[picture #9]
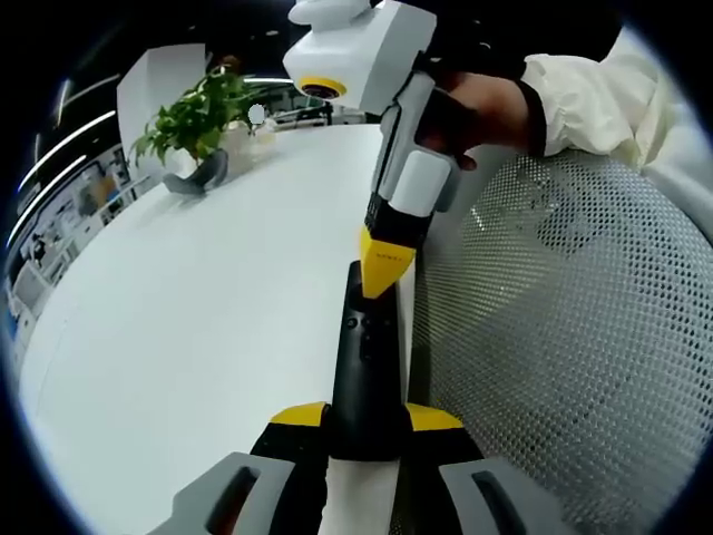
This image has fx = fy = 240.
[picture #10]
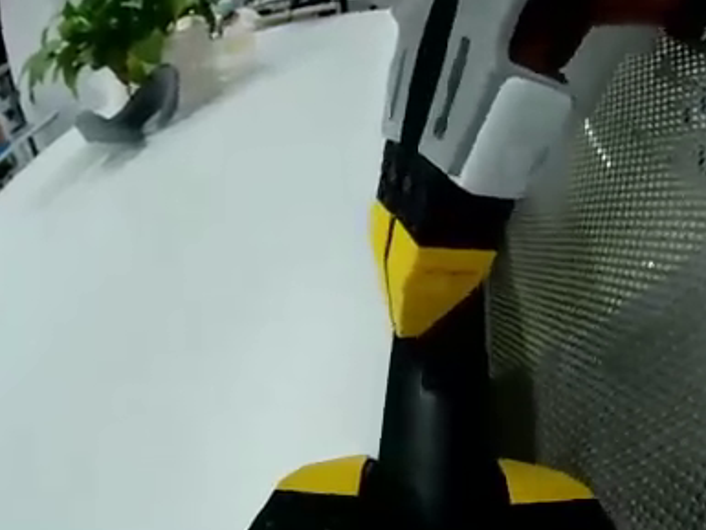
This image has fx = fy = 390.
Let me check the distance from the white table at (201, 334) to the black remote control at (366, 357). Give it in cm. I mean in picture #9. 14.0 cm
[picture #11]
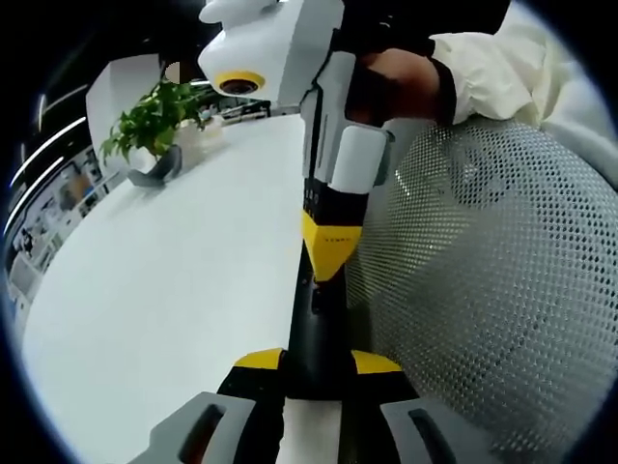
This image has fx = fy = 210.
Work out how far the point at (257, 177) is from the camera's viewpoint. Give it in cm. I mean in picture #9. 43.1 cm
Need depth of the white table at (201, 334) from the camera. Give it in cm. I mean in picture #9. 15.4 cm
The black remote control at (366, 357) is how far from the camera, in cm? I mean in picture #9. 12.4 cm
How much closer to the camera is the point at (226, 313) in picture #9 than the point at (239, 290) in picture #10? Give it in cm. 3.5 cm
